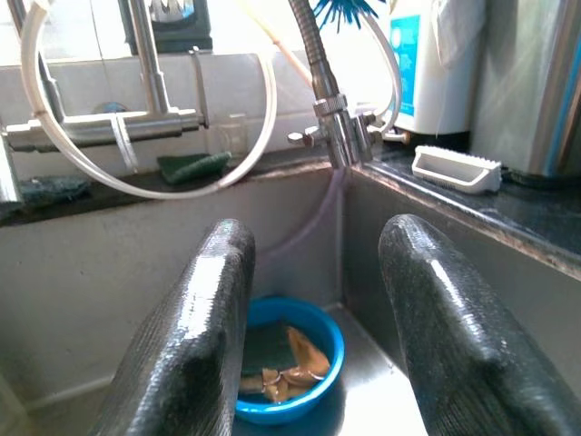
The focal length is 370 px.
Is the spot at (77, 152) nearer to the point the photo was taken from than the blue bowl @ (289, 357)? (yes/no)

yes

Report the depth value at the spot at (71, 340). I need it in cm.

38.0 cm

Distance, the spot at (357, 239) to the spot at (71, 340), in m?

0.329 m

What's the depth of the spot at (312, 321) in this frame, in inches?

16.9 in

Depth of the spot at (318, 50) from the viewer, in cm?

26.0 cm

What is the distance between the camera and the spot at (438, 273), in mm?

70 mm

